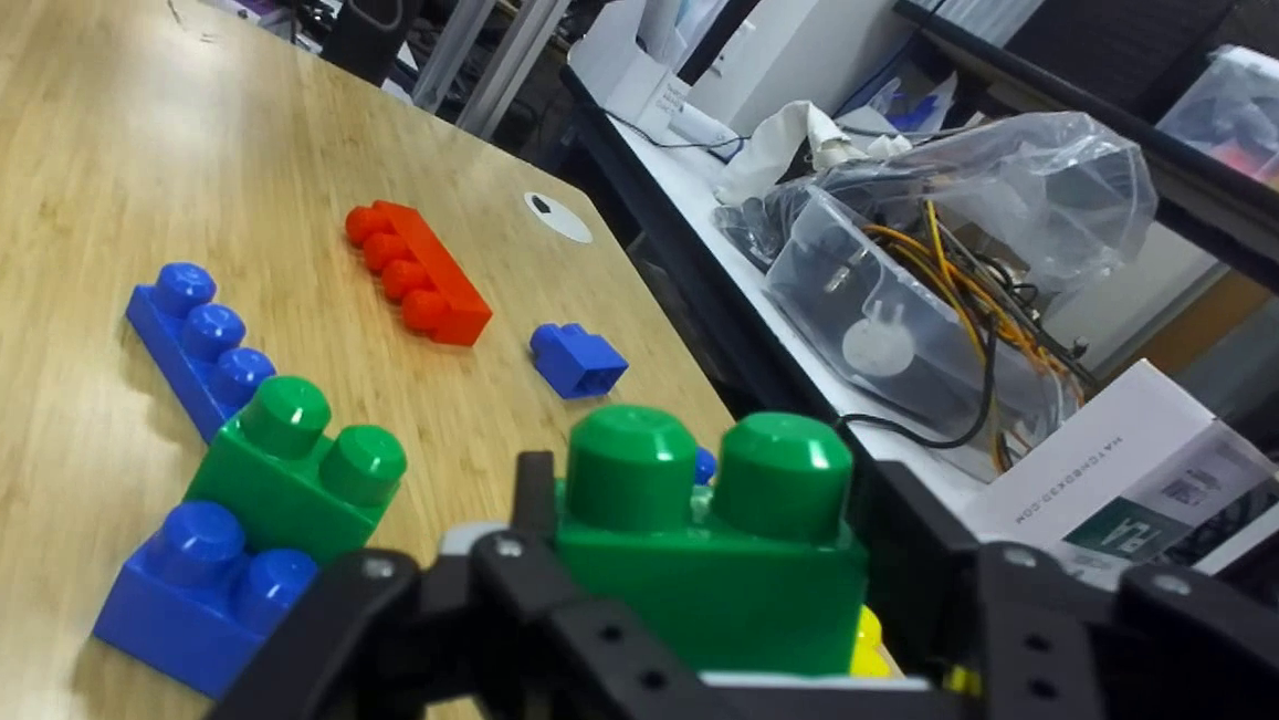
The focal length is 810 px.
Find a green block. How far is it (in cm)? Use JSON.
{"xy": [308, 484], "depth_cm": 27.5}
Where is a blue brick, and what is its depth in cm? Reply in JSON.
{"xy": [578, 361], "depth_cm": 59.1}
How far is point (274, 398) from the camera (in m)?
0.275
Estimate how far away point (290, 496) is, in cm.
27.7
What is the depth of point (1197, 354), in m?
3.111
